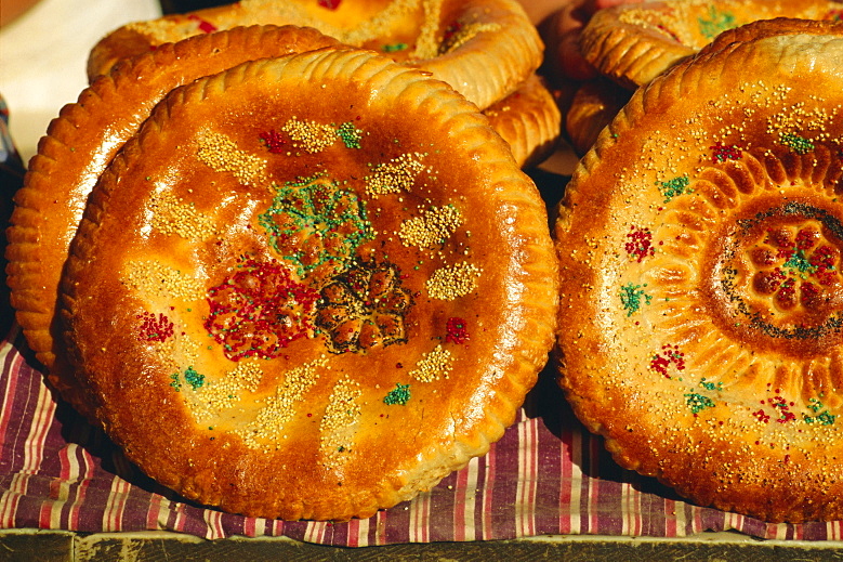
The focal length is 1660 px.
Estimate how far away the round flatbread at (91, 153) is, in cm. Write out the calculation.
Edges: (310, 28), (56, 389)
Physical span ≈ 29.9 cm
Apparent span = √((310 - 56)² + (389 - 28)²) = 441 px
Depth = focal length · physical span / apparent span = 1660 · 29.9 / 441 = 112.5 cm
